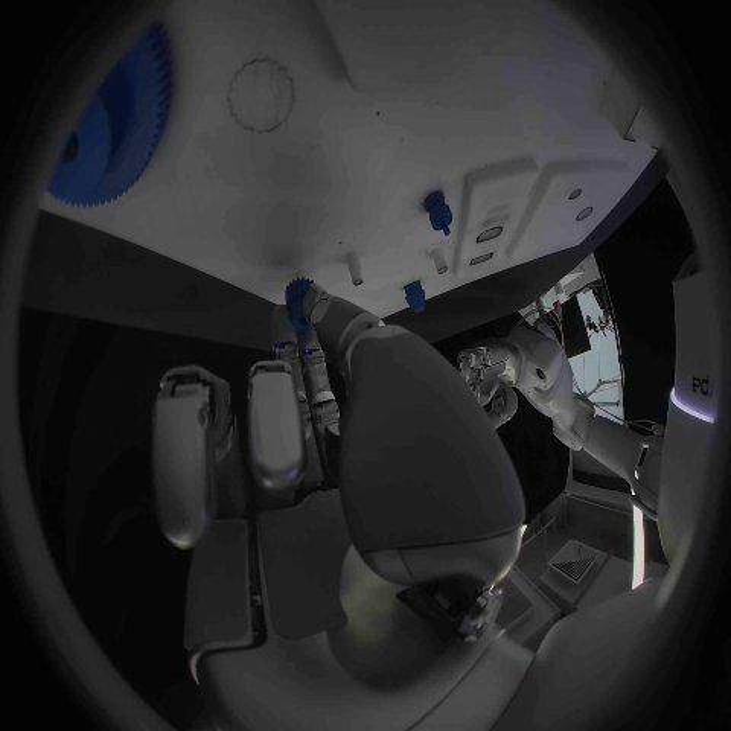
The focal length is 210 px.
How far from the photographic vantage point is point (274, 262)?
0.126 metres

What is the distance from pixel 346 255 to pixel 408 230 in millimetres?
49

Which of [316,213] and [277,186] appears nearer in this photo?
[277,186]

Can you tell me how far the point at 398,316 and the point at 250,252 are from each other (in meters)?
0.237

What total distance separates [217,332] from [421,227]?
0.199 m

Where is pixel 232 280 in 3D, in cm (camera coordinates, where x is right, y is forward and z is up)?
(-9.1, 12.4, 4.8)

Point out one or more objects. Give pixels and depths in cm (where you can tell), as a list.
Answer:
- large blue gear (116, 121)
- small blue gear (300, 294)
- thin peg (355, 273): 14.3 cm

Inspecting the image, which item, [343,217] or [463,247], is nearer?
[343,217]

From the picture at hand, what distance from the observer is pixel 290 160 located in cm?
6.9

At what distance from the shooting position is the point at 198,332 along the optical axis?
0.159m

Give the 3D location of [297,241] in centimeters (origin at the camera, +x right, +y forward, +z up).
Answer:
(-3.9, 11.6, 6.2)

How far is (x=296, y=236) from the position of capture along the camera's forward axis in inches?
4.41

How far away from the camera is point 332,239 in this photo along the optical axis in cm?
12.5

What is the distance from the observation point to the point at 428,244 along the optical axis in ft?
0.513

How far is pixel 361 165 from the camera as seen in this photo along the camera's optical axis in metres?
0.081

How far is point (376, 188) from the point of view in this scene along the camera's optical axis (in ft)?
0.314

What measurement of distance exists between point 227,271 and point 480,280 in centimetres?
30.1

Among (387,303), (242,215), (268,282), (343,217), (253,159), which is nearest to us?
(253,159)
